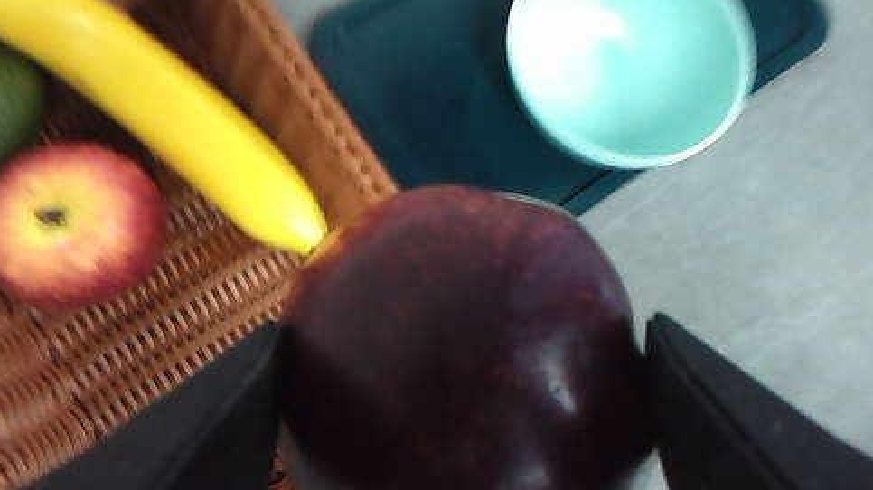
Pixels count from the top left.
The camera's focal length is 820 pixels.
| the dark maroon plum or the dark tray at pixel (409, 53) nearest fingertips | dark maroon plum |
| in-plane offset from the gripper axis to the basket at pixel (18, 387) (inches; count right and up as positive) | [-7.4, -5.7] |
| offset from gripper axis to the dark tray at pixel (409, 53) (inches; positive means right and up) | [-1.3, -1.5] |
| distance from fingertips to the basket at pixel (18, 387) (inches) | 11.8 |
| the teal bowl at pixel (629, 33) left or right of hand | right |
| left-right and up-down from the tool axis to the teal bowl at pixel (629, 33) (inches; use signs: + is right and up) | [3.4, -1.2] |
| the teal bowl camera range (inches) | 17.8 |
